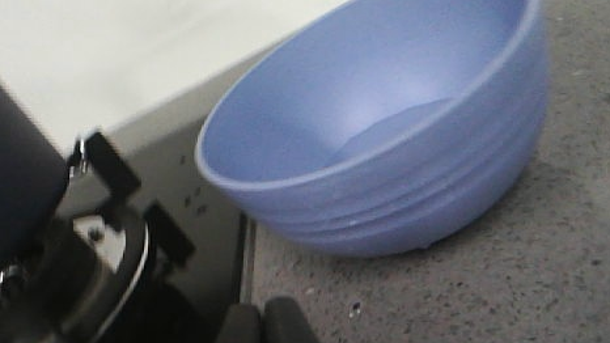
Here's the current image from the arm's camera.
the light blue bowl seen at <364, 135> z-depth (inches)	13.1
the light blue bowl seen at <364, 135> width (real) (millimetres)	120
